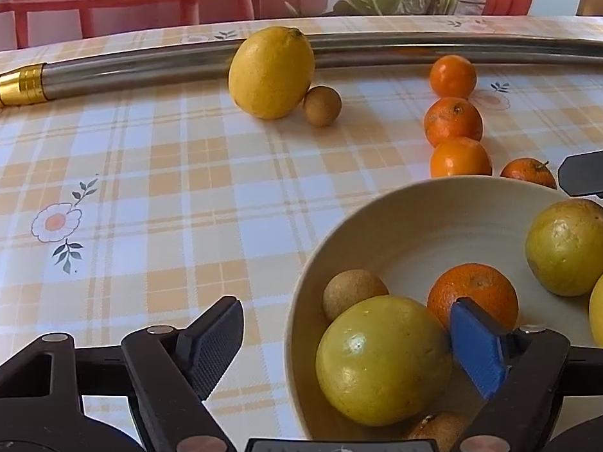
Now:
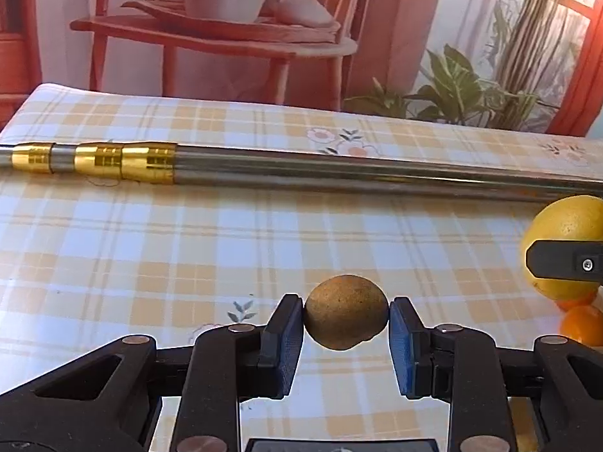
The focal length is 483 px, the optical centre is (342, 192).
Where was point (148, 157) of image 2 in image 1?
[20, 80]
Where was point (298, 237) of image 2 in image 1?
[152, 122]
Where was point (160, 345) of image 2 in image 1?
[9, 229]
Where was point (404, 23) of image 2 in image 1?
out of view
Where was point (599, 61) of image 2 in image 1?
out of view
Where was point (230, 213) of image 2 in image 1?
[92, 114]
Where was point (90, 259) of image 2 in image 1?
out of view
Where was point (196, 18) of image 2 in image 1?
out of view
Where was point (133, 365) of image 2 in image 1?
on the gripper
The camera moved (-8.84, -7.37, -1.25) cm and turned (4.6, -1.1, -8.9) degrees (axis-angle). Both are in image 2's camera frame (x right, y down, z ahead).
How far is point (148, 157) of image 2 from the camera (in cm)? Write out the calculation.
Same point in image 1: (20, 80)
Lens distortion: too large to triangulate
Depth ~ 32.9 cm
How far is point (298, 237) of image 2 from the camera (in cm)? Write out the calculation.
Same point in image 1: (152, 122)
Lens distortion: too large to triangulate
Depth ~ 33.2 cm
